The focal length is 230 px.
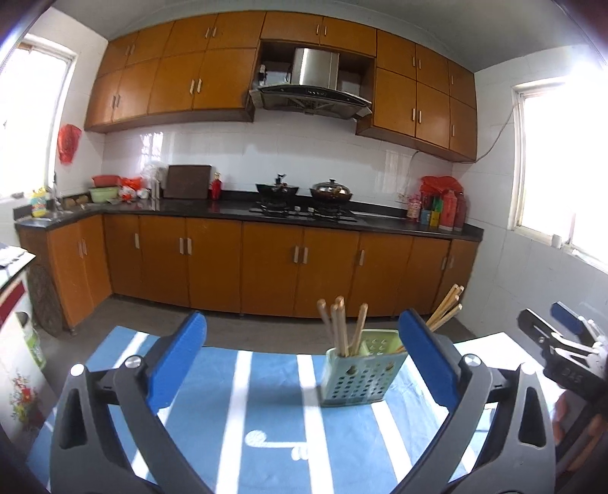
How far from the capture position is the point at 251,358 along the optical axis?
444 mm

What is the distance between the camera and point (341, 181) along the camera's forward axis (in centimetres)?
188.6

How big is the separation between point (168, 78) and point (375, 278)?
212.9 cm

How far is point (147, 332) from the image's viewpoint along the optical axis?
118.9cm

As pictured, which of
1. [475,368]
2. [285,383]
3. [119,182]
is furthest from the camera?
[119,182]

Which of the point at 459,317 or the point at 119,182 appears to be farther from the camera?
the point at 459,317

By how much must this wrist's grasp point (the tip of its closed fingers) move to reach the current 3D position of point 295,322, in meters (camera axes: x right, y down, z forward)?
(-0.052, 0.502, 1.488)

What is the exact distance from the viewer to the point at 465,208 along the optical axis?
5.569 ft

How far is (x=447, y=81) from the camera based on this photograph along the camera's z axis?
1343mm

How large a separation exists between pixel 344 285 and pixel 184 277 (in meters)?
1.08

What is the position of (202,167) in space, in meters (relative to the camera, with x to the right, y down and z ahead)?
(-0.815, -0.654, 1.696)

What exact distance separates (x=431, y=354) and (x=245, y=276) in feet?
4.75

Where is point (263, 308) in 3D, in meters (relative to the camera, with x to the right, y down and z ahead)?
(-0.266, 0.410, 1.537)

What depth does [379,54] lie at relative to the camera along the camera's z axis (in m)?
1.26

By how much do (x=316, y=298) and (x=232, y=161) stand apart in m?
1.25

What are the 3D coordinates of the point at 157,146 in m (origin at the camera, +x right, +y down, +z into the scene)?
(-1.298, -0.898, 1.641)

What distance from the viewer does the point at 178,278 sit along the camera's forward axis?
1.41m

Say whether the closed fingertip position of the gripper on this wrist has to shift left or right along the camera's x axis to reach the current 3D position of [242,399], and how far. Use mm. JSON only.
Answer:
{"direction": "left", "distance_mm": 106}

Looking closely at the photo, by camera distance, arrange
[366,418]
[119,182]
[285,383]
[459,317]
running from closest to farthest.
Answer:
[366,418], [285,383], [119,182], [459,317]

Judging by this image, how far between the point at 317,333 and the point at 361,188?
1.23m

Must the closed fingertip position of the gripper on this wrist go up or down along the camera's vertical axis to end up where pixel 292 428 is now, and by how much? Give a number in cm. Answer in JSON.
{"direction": "down", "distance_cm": 25.5}

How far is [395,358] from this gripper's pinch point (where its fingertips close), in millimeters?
273

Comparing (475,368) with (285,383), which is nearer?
(475,368)

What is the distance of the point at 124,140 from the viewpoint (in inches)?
61.70

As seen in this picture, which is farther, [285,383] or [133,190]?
[133,190]

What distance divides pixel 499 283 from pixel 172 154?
2.88 meters

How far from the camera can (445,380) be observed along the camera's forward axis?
0.06 meters
